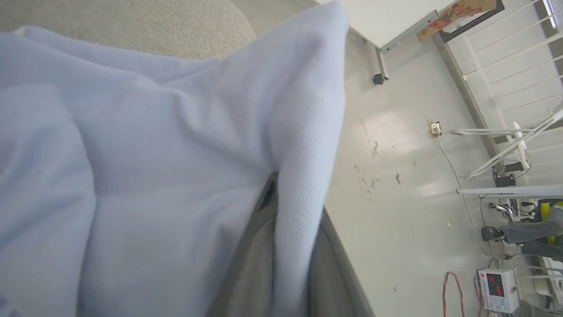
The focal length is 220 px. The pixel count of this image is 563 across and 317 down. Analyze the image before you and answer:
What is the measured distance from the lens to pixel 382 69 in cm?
118.8

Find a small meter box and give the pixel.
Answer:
(494, 288)

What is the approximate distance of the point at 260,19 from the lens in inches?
34.32

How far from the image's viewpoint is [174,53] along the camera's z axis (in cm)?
20.7

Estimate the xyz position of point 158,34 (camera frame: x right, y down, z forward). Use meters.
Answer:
(-0.115, -0.116, 0.201)

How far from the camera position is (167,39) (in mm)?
206

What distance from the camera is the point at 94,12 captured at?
0.170 meters

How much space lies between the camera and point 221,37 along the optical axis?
0.837ft

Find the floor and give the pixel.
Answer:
(395, 176)

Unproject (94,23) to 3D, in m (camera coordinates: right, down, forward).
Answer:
(-0.149, -0.108, 0.167)

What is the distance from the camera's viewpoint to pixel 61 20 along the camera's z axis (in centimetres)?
15.3

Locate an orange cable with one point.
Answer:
[444, 292]

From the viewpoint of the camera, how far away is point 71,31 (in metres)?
0.155
